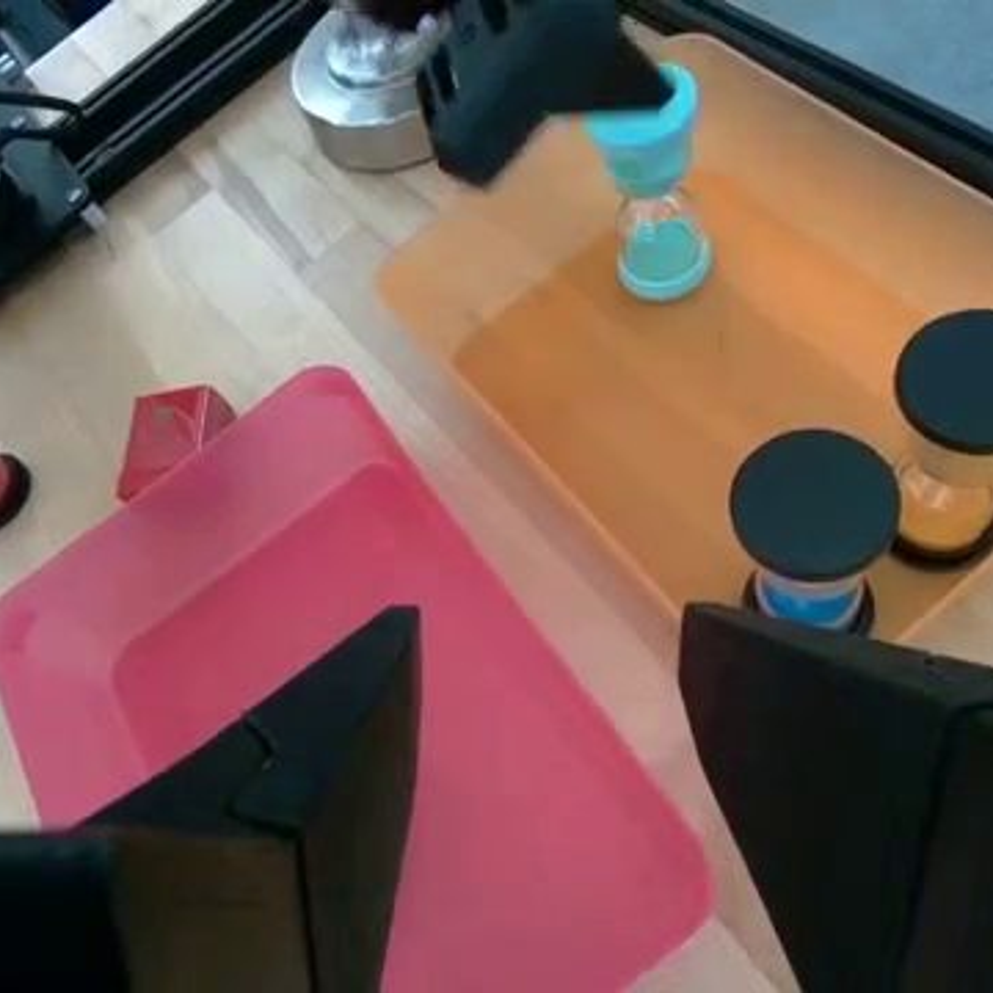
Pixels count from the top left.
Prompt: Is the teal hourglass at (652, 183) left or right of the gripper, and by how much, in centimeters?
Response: It comes to 5.6 centimeters to the right.

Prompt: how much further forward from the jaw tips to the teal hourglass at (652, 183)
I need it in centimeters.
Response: 28.2 centimeters forward.

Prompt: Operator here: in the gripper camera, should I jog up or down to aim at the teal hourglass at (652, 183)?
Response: In the picture, up.

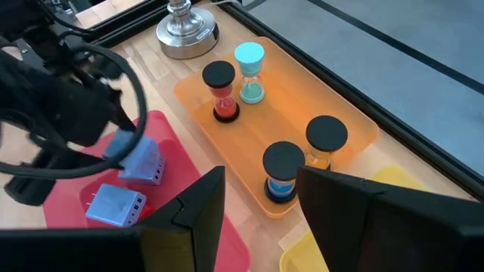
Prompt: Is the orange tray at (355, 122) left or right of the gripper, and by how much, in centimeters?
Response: It comes to 17.5 centimeters to the right.

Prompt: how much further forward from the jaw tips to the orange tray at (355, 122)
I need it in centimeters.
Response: 28.5 centimeters forward.

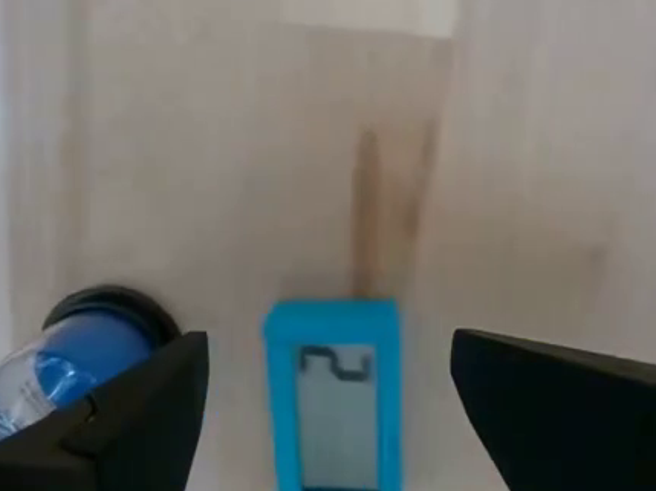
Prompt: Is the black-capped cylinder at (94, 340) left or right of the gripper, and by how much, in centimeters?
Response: It comes to 6.1 centimeters to the left.

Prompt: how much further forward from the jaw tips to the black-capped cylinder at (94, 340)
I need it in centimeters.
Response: 1.5 centimeters forward.

